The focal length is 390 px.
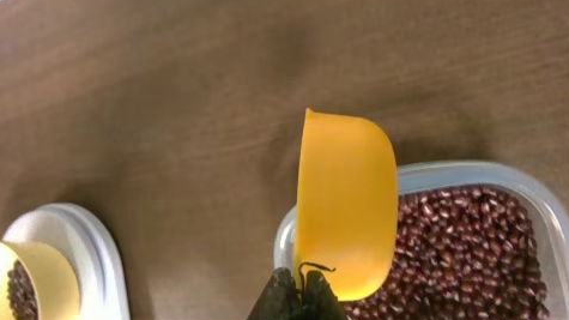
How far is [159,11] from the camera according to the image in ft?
1.238

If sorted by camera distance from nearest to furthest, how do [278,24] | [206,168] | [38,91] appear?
[278,24]
[206,168]
[38,91]

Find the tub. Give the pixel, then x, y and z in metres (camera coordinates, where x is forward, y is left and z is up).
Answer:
[460,175], at (0.200, -0.093, -0.008)

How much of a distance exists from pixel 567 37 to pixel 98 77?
0.414 metres

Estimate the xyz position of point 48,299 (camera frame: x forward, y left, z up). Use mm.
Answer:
(325, 191, -112)

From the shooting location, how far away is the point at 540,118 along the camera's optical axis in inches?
9.63

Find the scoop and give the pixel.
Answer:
(343, 201)

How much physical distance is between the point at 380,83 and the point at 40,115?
38.3 cm

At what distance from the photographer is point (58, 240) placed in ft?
1.225

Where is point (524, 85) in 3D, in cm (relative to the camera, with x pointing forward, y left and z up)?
(24.9, -16.0, 4.9)

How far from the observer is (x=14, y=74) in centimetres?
46.8

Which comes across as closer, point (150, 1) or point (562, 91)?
point (562, 91)

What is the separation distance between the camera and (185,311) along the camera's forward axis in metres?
0.363

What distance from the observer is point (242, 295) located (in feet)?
1.107

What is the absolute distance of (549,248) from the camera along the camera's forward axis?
0.686 feet

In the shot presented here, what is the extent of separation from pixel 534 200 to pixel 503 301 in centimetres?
7.1

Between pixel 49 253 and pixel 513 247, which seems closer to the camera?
pixel 513 247

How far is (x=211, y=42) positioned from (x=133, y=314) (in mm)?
271

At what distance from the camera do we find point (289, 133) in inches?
12.60
